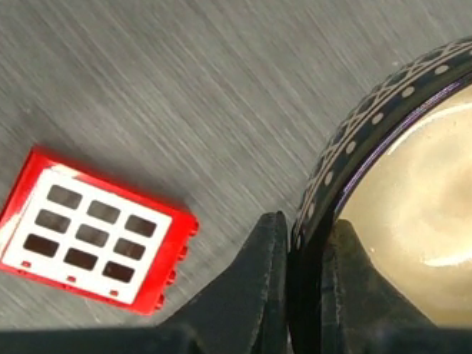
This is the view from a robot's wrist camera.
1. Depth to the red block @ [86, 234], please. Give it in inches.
In camera coordinates, the red block @ [86, 234] has a depth of 13.1 in.
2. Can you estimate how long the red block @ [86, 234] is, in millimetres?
Taking its longest dimension, the red block @ [86, 234] measures about 99 mm.
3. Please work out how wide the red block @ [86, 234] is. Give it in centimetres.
The red block @ [86, 234] is approximately 6.3 cm in width.
